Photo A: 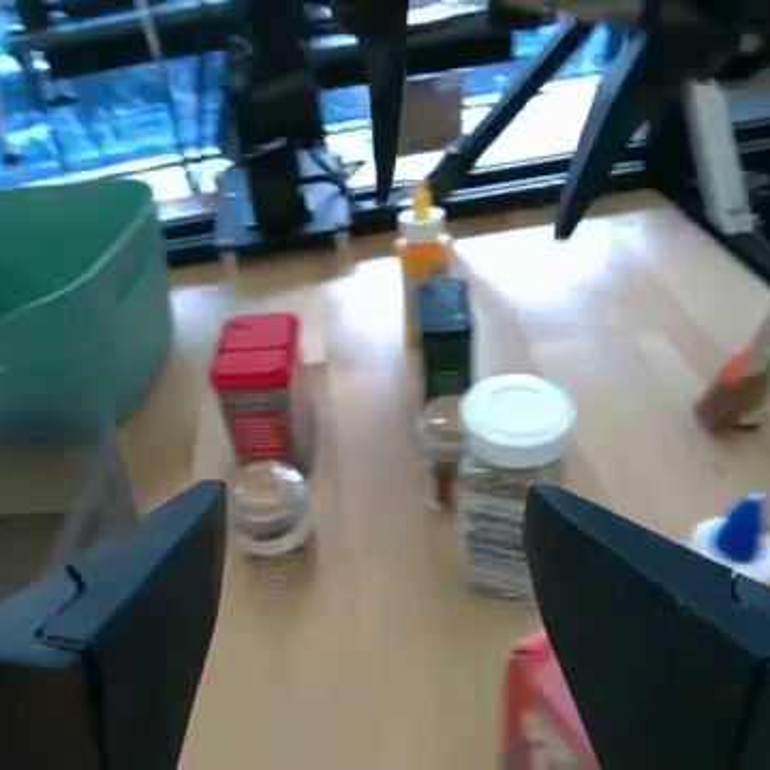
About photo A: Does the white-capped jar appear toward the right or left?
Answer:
right
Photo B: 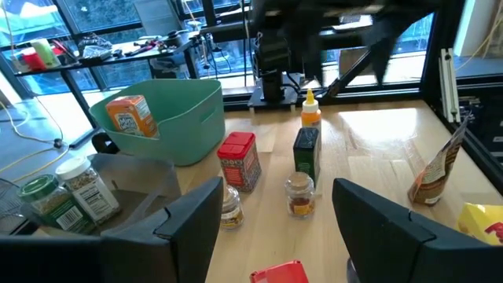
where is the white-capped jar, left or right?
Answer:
left
